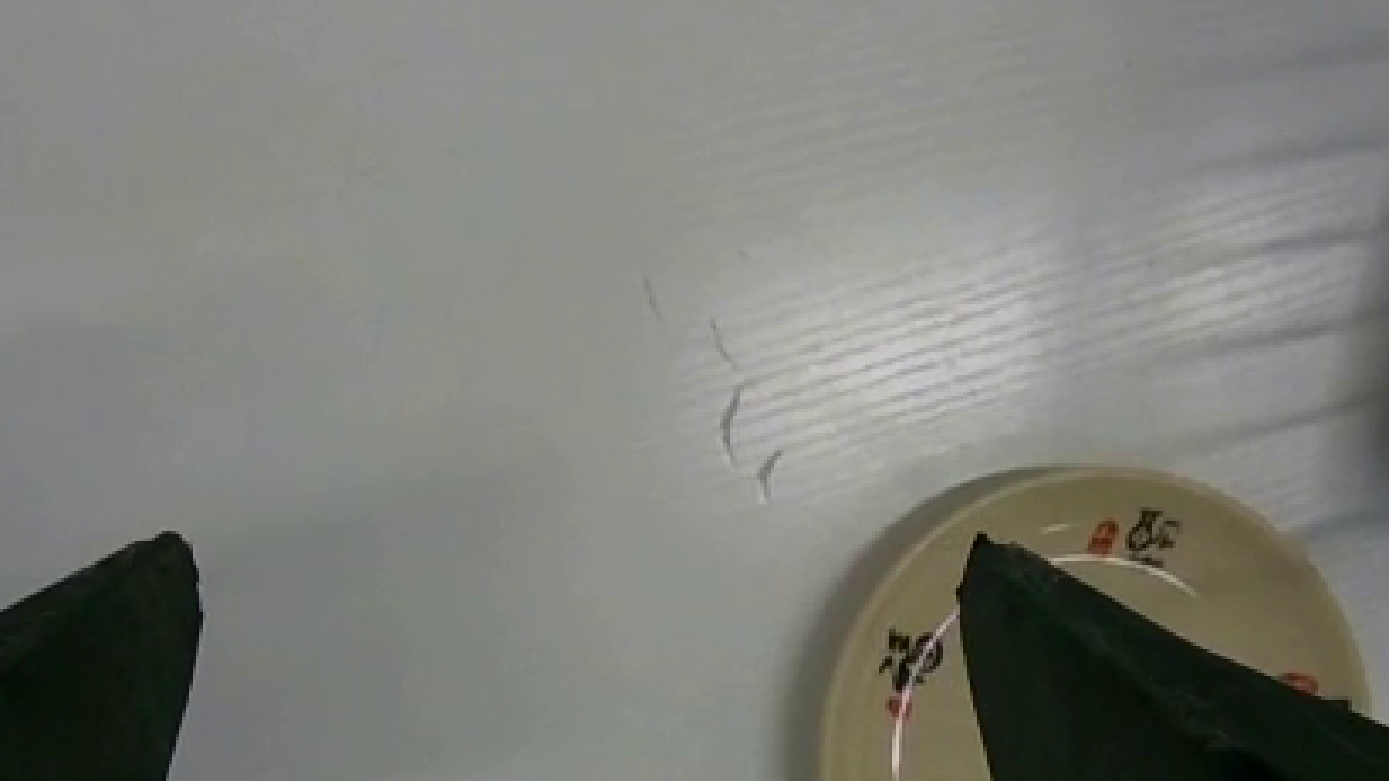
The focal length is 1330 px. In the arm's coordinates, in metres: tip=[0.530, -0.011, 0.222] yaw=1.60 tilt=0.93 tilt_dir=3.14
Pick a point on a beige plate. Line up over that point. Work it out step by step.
Beige plate: pixel (1174, 549)
Going straight down, the gripper lands at: (567, 525)
Error right in the picture ~ 0.165 m
Error up in the picture ~ -0.008 m
Picture right, in the arm's axes = (cos(yaw), sin(yaw)) = (cos(1.60), sin(1.60)) = (-0.029, 1.000)
Picture up, in the arm's axes = (-sin(yaw), cos(yaw)) = (-1.000, -0.029)
Move = error right * picture right + error up * picture up = 0.165 * (-0.029, 1.000) + (-0.008) * (-1.000, -0.029) = (0.003, 0.165) m
New position = tip + move = (0.530, -0.011) + (0.003, 0.165) = (0.533, 0.154) m
Length of the move = sqrt(0.003**2 + 0.165**2) = 0.165 m
Lined up before the move (within 0.02 m)? 0.165 >= 0.02, so no
